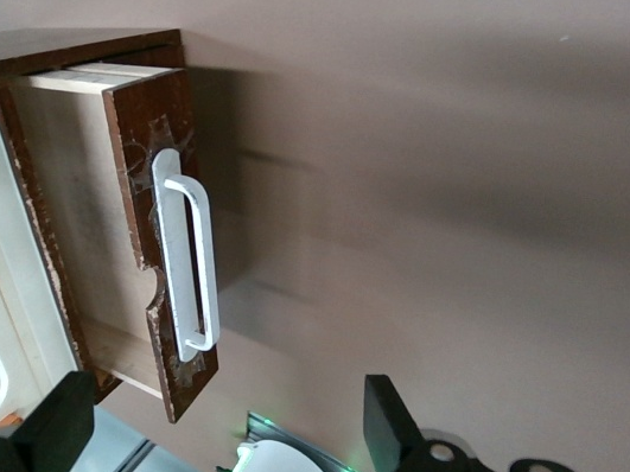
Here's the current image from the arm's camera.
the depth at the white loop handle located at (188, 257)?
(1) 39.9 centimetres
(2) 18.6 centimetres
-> 1
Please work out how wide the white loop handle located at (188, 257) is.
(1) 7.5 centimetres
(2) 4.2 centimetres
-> 2
